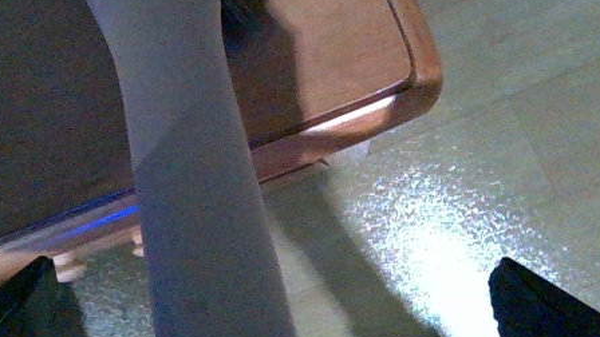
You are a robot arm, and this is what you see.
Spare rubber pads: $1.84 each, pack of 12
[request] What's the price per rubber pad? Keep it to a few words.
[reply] $1.84 each
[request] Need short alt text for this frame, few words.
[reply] Rounded wooden corner above a shiny floor
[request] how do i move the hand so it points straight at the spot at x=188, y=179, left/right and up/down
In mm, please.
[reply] 15mm left, 16mm up
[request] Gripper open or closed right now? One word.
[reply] Open
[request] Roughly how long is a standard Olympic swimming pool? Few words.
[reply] 50 metres
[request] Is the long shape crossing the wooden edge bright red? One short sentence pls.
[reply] No, the long shape is grey.
